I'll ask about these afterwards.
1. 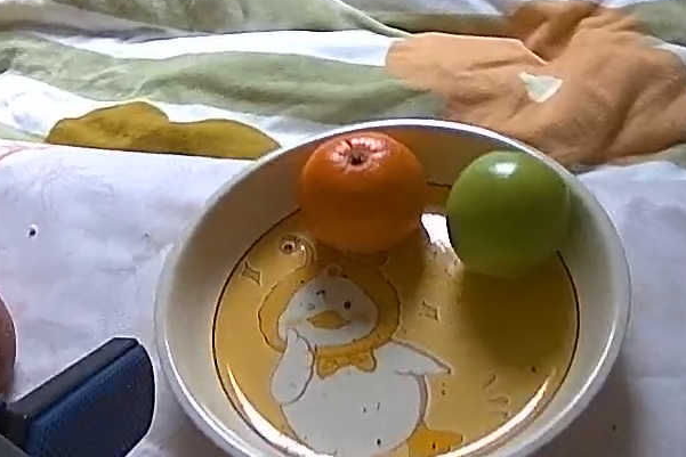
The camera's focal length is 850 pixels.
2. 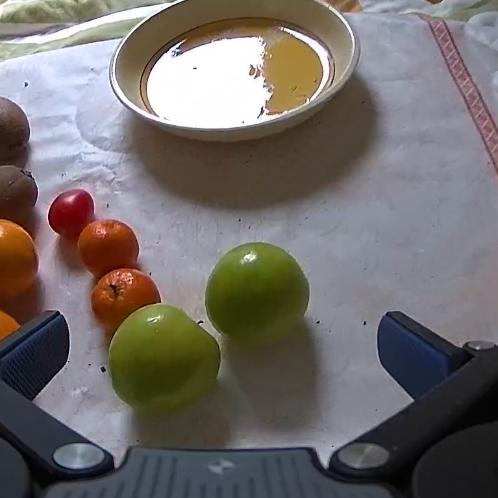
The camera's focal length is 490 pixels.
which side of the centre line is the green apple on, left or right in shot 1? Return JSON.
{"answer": "right"}
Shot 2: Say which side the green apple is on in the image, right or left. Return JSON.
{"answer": "left"}
